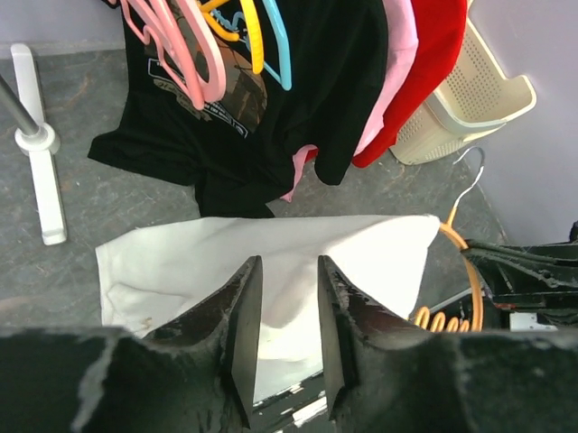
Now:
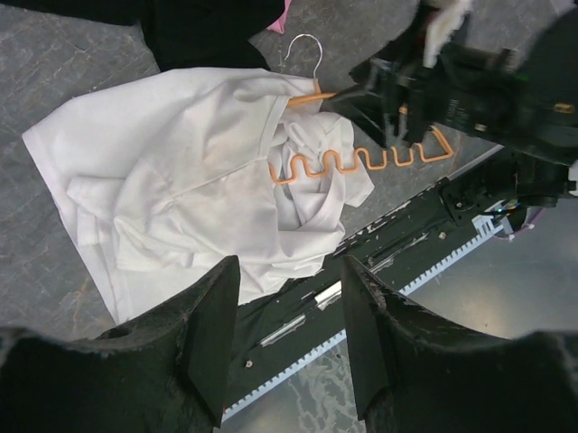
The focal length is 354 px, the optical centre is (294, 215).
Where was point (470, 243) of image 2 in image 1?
hidden
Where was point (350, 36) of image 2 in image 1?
[337, 208]
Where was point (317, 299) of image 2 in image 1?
[295, 416]
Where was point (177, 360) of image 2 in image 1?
on the gripper
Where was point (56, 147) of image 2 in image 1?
[115, 260]
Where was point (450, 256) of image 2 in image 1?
hidden
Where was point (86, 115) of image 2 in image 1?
[142, 241]
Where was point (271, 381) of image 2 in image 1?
out of view
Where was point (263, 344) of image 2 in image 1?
out of view
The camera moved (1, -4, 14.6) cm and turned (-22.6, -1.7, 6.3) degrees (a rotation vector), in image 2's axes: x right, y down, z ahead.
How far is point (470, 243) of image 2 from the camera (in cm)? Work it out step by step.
Match in image 1: hidden, so can't triangulate
Depth ~ 57.3 cm
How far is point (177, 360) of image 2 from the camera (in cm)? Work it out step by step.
Match in image 1: it moves with the camera, so can't triangulate
Depth ~ 6.8 cm
